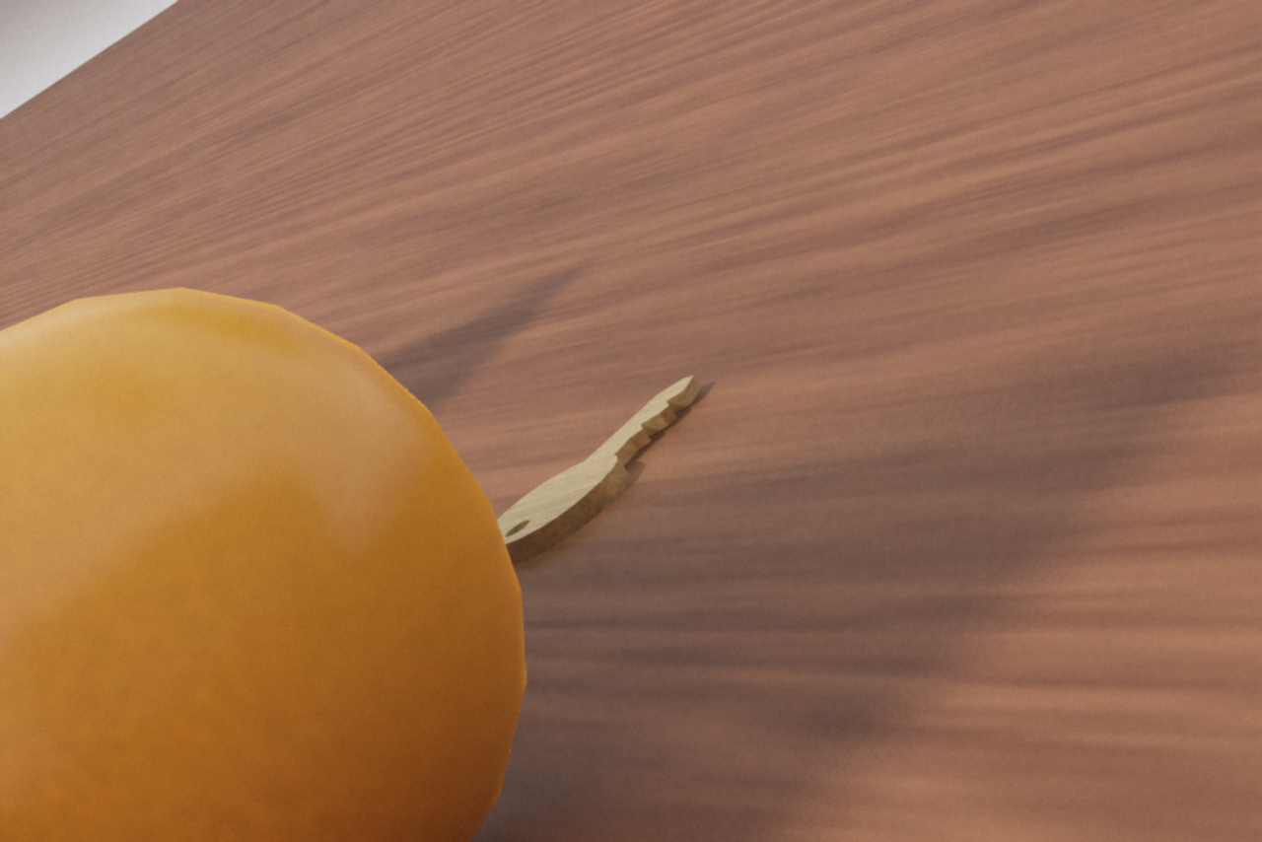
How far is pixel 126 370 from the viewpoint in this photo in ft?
0.929

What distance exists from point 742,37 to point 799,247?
263mm

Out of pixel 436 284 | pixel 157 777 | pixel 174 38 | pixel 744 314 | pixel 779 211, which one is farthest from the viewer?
pixel 174 38

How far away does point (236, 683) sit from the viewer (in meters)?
0.272

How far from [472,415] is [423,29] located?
0.873 metres

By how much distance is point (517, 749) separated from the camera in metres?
0.340

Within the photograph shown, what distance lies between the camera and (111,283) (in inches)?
45.19

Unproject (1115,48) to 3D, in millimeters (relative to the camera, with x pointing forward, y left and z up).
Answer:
(484, -76, 58)

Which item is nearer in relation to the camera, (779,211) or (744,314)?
(744,314)

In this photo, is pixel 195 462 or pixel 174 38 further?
pixel 174 38

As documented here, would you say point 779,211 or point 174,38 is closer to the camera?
point 779,211

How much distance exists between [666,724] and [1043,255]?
0.107 meters

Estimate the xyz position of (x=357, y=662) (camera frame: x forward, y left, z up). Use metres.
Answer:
(0.277, 0.024, -0.022)

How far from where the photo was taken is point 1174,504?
288 mm

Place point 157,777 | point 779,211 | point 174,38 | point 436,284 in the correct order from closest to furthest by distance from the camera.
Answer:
point 157,777, point 779,211, point 436,284, point 174,38

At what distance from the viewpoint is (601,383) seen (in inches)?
19.10

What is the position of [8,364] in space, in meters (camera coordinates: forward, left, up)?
(0.287, 0.058, 0.005)

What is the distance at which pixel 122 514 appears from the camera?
0.273 meters

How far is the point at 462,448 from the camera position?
1.650 ft

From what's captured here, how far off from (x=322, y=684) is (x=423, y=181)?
594 millimetres

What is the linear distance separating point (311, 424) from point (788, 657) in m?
0.059

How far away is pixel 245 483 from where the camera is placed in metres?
0.277
